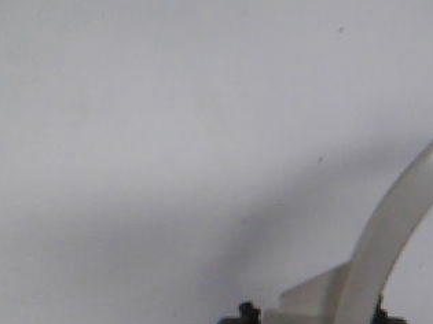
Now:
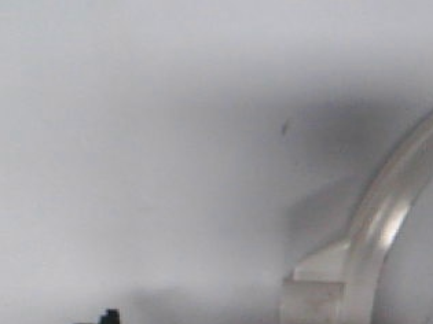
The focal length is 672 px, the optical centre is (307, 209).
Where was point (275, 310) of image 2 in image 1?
[323, 272]
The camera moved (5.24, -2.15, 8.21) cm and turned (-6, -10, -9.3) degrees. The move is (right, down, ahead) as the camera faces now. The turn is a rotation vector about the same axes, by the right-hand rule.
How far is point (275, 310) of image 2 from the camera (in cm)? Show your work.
In image 1: (323, 272)
Lens distortion: small
With the camera's turn undone = (323, 272) rotated by (6, 10, 9.3) degrees = (436, 213)
Disparity in x = 436 - 275 = 161 px
Pixels from centre = 436 - 307 = 129 px
Depth = (focal length * move right - pixels from centre * move ahead) / disparity = (672 * 5.24 - 129 * 8.21) / 161 = (3521.28 - 1059.09) / 161 = 2462.19 / 161 = 15.3 cm
